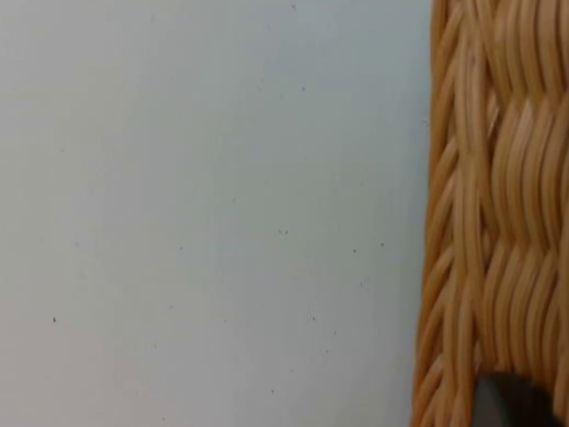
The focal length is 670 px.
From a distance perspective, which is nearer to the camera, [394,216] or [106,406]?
[106,406]

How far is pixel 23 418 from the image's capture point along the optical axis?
0.669ft

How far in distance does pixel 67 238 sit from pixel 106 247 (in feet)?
0.041

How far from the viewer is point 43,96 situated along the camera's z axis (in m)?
0.211

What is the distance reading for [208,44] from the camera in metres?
0.239

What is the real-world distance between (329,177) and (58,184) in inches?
3.96

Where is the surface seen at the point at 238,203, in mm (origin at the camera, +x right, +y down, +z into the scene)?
(-17, -4, 242)

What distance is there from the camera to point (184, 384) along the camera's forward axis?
0.753 feet

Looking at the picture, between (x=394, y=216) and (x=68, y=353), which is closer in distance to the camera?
(x=68, y=353)

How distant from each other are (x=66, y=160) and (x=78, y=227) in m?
0.021

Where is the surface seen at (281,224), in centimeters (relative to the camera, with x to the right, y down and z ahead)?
(-0.1, 0.4, 25.1)

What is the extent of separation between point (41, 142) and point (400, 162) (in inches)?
5.51

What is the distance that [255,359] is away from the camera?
0.798 ft

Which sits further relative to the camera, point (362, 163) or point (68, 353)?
point (362, 163)

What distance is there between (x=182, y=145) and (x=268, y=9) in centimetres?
6.2

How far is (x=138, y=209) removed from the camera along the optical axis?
0.735ft

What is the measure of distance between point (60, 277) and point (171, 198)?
0.144 ft

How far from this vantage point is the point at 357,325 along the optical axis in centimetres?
26.4

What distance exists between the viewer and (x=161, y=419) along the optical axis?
0.225m

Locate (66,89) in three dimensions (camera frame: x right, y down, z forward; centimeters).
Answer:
(-6.8, -3.9, 21.5)

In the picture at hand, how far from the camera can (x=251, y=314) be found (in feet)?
0.798
